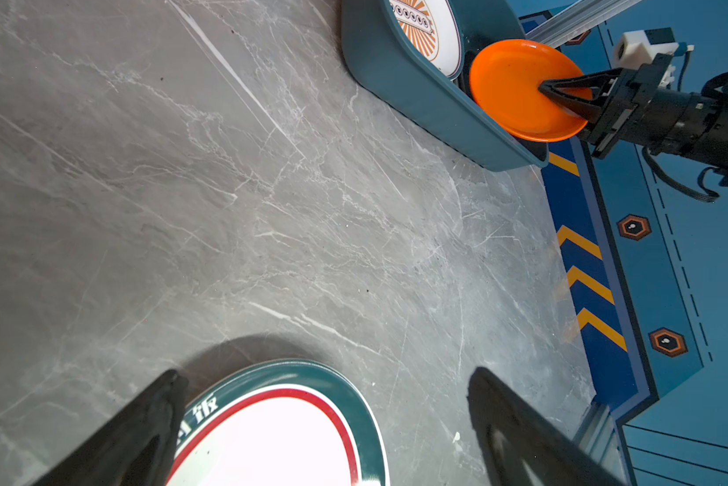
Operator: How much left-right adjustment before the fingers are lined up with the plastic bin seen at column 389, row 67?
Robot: right by 0.059 metres
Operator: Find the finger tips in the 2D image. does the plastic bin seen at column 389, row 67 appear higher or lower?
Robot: higher
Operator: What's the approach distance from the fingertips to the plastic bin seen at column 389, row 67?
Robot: ~0.230 metres
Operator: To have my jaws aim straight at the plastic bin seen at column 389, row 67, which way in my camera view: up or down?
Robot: up
